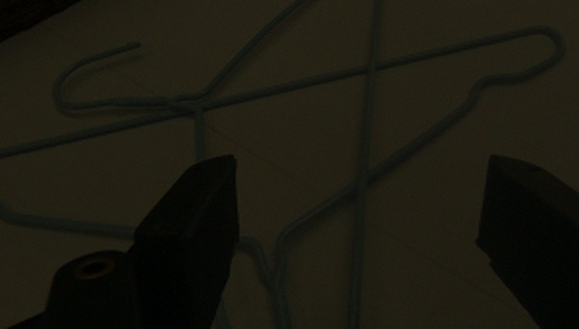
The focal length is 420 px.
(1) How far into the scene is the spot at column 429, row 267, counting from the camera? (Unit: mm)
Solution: approx. 167 mm
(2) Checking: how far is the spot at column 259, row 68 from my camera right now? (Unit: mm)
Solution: approx. 267 mm
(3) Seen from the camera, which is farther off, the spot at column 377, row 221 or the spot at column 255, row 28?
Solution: the spot at column 255, row 28
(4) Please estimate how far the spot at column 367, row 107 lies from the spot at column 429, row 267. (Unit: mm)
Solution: approx. 98 mm
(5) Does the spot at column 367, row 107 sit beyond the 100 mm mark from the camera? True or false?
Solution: true
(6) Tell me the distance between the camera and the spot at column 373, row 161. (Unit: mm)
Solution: approx. 207 mm
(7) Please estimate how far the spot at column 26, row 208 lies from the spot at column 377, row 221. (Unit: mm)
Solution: approx. 175 mm
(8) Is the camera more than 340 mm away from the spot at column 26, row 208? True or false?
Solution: false
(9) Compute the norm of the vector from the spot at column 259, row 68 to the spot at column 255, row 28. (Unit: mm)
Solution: approx. 47 mm
